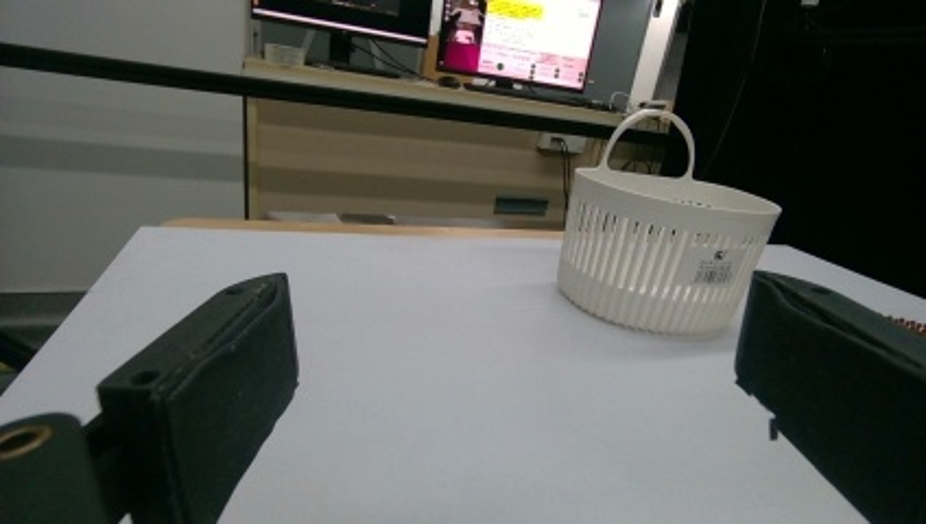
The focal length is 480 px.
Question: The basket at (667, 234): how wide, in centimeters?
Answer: Roughly 14.4cm.

